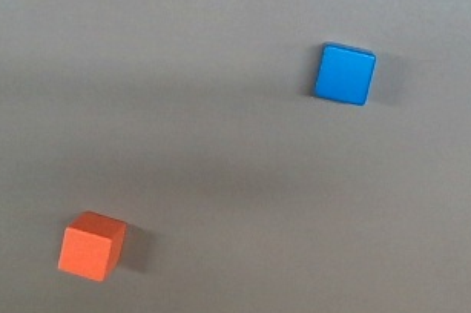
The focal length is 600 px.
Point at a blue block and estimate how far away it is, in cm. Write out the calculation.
Position in the image: (347, 68)
Opposite edges: (339, 102), (351, 48)
Span in the image = √((351 − 339)² + (102 − 48)²) = 55 px
Real span ≈ 5.2 cm
Distance = focal length × real span ÷ span in the image = 600 × 5.2 ÷ 55 = 56.7 cm
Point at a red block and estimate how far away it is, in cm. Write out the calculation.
Position in the image: (95, 237)
Opposite edges: (83, 277), (101, 215)
Span in the image = √((101 − 83)² + (277 − 215)²) = 65 px
Real span ≈ 6.7 cm
Distance = focal length × real span ÷ span in the image = 600 × 6.7 ÷ 65 = 61.8 cm
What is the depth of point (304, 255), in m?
0.65
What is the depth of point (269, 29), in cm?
60.2
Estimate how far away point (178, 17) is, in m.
0.60
